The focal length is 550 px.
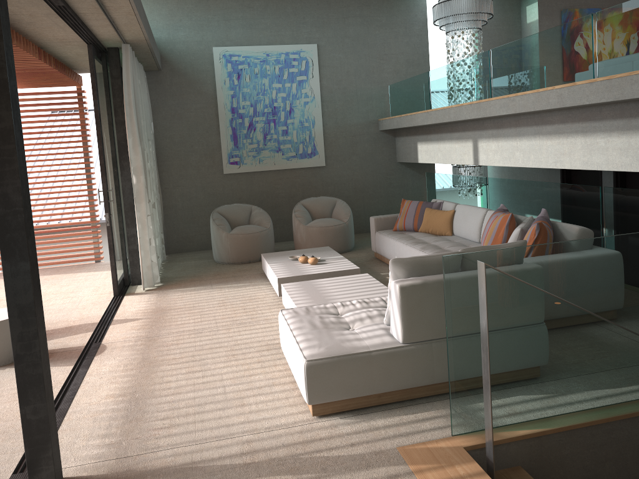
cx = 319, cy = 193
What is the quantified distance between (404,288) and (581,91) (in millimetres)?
2539

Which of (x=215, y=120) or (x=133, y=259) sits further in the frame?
(x=215, y=120)

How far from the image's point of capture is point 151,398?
3.67m

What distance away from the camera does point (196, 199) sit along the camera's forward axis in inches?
355

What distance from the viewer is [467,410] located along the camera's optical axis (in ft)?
9.69

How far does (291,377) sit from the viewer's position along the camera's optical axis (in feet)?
12.6

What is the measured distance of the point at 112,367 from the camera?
14.0 feet

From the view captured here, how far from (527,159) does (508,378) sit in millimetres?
3421

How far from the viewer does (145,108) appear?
786 cm

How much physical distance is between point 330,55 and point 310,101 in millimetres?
861

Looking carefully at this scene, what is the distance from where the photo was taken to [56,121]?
8.53 m

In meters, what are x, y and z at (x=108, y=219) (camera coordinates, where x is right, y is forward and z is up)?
(-2.43, 6.36, -0.30)

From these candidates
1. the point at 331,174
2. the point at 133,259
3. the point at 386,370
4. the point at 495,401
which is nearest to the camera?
the point at 495,401

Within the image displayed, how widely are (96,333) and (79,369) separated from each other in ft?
2.96

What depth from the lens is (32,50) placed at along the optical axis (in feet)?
19.2

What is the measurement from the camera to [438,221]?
6.78 meters

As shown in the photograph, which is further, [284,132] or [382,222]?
[284,132]

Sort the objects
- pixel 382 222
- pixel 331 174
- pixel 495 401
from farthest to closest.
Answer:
pixel 331 174 → pixel 382 222 → pixel 495 401

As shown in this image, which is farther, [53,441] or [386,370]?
[386,370]

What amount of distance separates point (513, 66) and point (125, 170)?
15.4ft

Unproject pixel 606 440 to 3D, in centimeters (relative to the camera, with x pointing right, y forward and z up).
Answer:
(158, 303, -136)

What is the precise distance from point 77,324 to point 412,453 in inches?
157

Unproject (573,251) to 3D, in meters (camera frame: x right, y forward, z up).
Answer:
(1.40, 3.03, -0.32)
